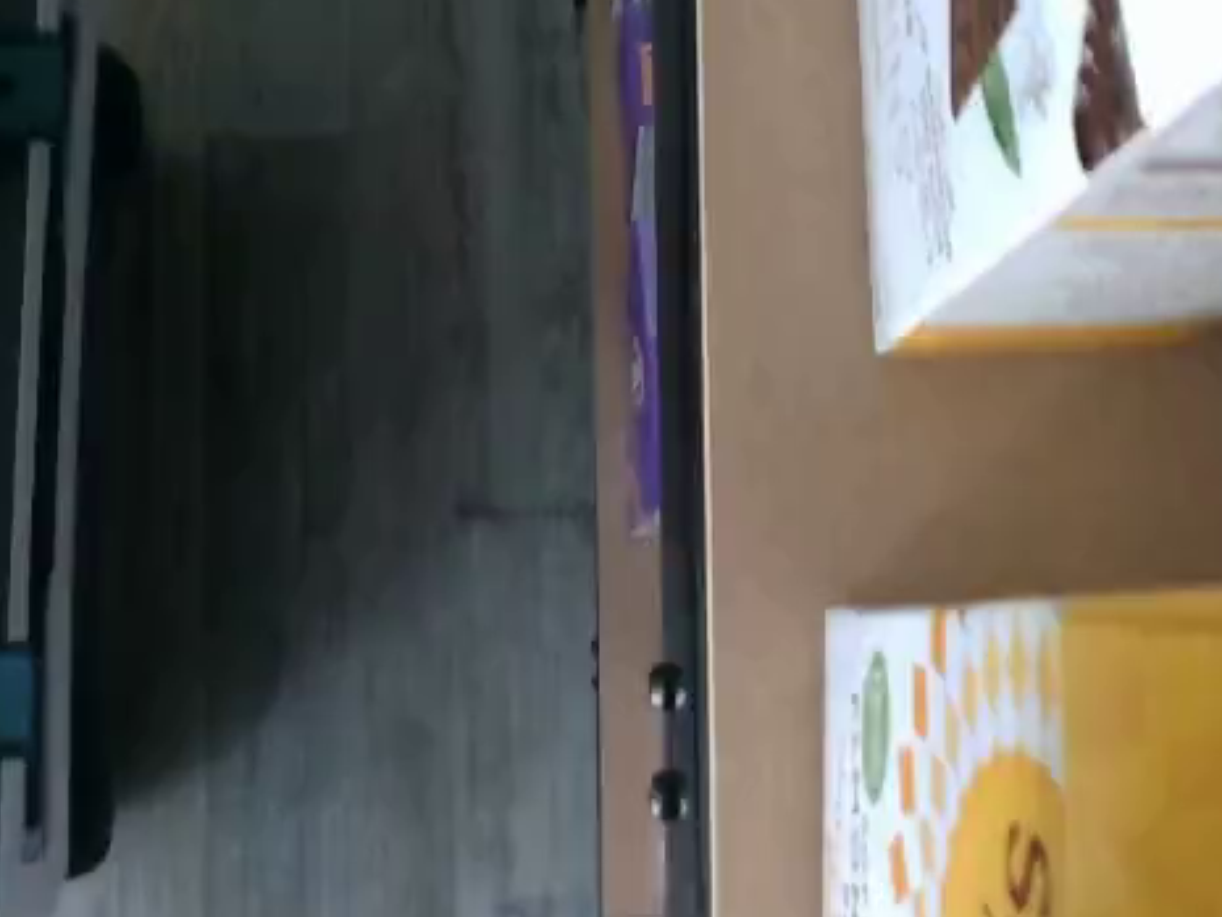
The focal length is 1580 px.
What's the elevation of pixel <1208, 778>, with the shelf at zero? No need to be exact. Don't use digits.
One hundred thirty-eight millimetres.

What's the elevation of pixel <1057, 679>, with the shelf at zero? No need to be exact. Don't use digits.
One hundred thirty-four millimetres.

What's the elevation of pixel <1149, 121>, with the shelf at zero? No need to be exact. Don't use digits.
One hundred thirty millimetres.

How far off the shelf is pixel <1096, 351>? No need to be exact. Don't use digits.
Zero millimetres.

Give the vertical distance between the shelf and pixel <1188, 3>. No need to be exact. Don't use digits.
One hundred forty-three millimetres.

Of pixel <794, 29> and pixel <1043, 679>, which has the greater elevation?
Pixel <1043, 679>.

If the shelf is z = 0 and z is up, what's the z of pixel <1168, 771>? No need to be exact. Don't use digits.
One hundred thirty-seven millimetres.

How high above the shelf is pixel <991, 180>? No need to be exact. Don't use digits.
Eighty-one millimetres.

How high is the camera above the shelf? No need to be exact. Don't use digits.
Two hundred sixty-five millimetres.

